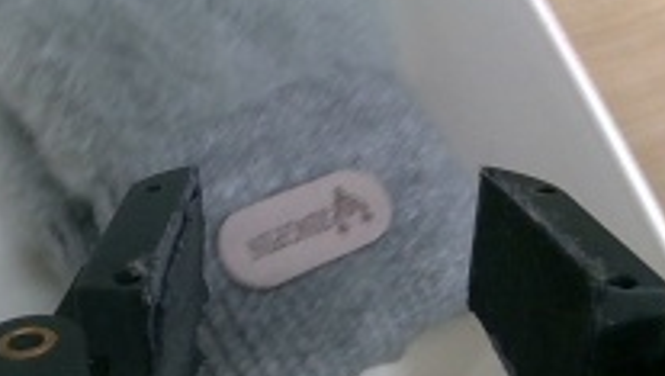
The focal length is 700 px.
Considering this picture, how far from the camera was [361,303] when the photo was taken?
0.14 metres

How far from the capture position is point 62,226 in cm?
14.1

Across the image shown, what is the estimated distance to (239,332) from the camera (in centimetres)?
12.7

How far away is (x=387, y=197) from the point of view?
0.15m

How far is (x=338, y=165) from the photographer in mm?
145

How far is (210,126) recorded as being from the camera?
0.14m

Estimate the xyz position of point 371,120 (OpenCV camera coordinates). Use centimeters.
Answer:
(0.8, -1.5, 15.1)

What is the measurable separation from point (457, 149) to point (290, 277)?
63 mm

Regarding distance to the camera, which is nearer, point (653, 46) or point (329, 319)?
point (329, 319)

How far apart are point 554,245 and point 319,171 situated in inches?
2.70

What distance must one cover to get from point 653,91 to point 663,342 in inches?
12.01

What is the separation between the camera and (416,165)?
0.15 metres

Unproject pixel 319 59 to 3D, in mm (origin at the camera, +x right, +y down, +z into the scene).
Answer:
(-3, -28, 154)

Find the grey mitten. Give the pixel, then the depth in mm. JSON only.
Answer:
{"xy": [210, 98], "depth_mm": 142}

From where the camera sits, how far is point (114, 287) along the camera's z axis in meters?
0.07

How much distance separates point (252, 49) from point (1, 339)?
0.10 metres

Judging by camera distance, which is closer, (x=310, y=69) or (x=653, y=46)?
(x=310, y=69)

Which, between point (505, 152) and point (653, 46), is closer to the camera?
point (505, 152)
